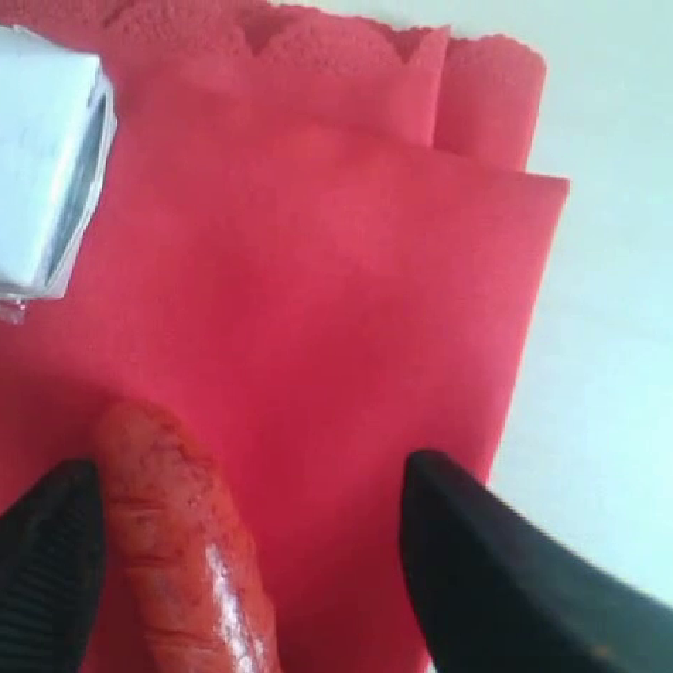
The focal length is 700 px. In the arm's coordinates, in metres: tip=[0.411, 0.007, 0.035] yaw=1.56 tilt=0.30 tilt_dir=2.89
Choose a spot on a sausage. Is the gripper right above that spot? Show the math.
Sausage: at (181, 552)
Where the gripper would land: (231, 443)
Gap right in the picture ≈ -0.011 m
Gap up in the picture ≈ -0.018 m
Picture right, in the arm's axes = (cos(yaw), sin(yaw)) = (cos(1.56), sin(1.56)) = (0.011, 1.000)
Picture up, in the arm's axes = (-sin(yaw), cos(yaw)) = (-1.000, 0.011)
Move = gap right · picture right + gap up · picture up = -0.011 · (0.011, 1.000) + (-0.018) · (-1.000, 0.011) = (0.018, -0.011) m
Goal = tip + move = (0.411, 0.007) + (0.018, -0.011) = (0.429, -0.004) m
Distance to move = √(0.018² + (-0.011)²) = 0.021 m
Lined up (within 0.02 m)? 0.021 ≥ 0.02, so no
